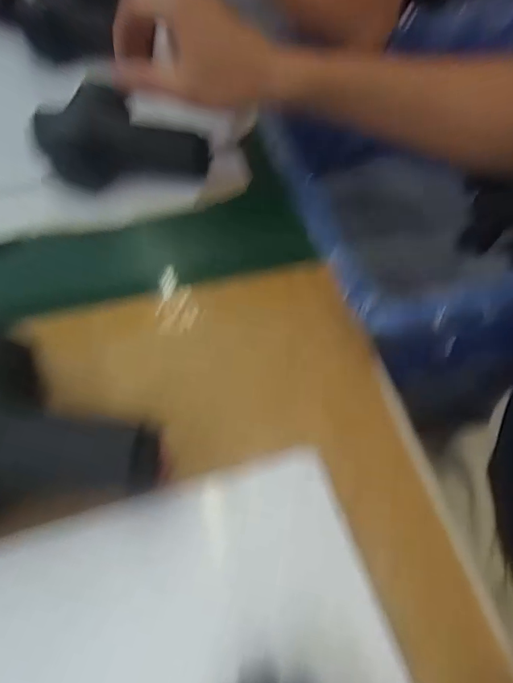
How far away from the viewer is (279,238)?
394 millimetres

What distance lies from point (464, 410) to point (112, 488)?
0.284m

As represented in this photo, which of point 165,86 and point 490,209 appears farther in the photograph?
point 490,209

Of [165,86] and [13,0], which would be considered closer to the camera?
[165,86]

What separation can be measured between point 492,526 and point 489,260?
45.4 cm

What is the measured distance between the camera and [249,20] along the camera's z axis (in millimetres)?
582

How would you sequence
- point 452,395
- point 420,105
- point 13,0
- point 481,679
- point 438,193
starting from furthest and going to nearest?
point 438,193, point 13,0, point 452,395, point 420,105, point 481,679

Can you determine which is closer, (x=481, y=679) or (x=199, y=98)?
(x=481, y=679)

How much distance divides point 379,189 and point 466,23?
0.676ft

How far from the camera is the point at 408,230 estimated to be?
25.40 inches

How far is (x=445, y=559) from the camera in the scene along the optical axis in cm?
26.1

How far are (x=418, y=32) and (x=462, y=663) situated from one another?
625 millimetres

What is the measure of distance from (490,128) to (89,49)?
0.406m

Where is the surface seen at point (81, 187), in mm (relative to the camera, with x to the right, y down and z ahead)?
(-148, -130, 376)

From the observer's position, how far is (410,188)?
24.05 inches

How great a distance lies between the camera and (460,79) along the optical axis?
0.320 m

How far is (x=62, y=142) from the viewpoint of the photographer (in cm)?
35.0

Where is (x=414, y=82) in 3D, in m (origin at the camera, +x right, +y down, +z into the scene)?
(0.114, -0.188, 0.323)

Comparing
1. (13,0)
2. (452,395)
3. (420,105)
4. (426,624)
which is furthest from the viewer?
(13,0)

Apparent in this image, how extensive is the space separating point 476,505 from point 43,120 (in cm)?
45.3

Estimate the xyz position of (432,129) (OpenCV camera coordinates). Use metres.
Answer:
(0.139, -0.168, 0.353)

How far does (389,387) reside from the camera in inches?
11.30

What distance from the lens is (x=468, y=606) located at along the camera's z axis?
9.58 inches
